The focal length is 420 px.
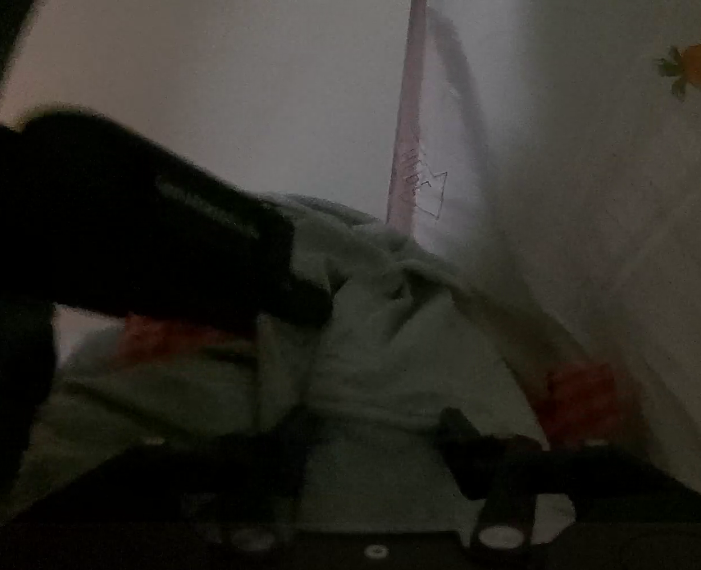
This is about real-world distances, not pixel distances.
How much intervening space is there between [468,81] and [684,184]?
0.180 metres

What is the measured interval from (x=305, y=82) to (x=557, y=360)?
0.874 ft

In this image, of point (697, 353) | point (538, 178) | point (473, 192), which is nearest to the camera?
point (697, 353)

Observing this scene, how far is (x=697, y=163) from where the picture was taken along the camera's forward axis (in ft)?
0.473

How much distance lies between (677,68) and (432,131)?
0.207m

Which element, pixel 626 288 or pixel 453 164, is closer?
pixel 626 288

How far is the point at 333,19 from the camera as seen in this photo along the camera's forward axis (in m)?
0.280

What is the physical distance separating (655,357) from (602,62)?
167 millimetres

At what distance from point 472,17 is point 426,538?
1.087 ft

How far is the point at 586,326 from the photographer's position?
22.2 centimetres

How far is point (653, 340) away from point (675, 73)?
141mm

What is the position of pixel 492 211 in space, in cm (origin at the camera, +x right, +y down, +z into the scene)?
(10.0, -5.3, 28.4)

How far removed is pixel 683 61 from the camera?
13.9 centimetres

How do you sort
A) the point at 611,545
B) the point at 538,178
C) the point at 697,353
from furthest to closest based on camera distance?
the point at 538,178 > the point at 697,353 > the point at 611,545

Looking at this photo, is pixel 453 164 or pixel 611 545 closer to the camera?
pixel 611 545

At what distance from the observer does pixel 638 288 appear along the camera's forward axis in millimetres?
185

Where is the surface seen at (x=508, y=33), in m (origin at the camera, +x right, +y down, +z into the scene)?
(0.106, -0.177, 0.241)

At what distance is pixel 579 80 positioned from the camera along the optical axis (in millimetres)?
201

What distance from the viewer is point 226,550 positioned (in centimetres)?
5.0

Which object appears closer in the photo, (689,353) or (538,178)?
(689,353)

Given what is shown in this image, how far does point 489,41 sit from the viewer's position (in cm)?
25.6

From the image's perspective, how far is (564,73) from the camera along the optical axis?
0.688ft

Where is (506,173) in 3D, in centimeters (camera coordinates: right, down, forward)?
(10.5, -7.7, 26.6)
